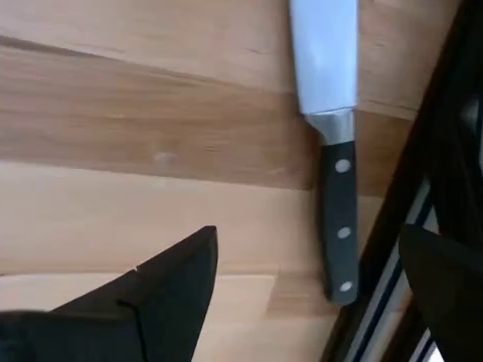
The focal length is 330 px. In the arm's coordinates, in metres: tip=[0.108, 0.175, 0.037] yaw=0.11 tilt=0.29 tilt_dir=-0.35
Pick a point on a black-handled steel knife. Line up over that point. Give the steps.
Black-handled steel knife: pixel (331, 151)
Where the gripper would land: (270, 156)
Offset right in the image ≈ 0.028 m
Offset up in the image ≈ 0.006 m
Image right, in the arm's axes = (cos(yaw), sin(yaw)) = (cos(0.11), sin(0.11)) = (0.994, 0.110)
Image up, in the arm's axes = (-sin(yaw), cos(yaw)) = (-0.110, 0.994)
Move = offset right × image right + offset up × image up = 0.028 × (0.994, 0.110) + 0.006 × (-0.110, 0.994) = (0.027, 0.009) m
Target = tip + move = (0.108, 0.175) + (0.027, 0.009) = (0.135, 0.184) m
Distance to move = √(0.027² + 0.009²) = 0.028 m
Lined up before the move (within 0.02 m)? 0.028 ≥ 0.02, so no
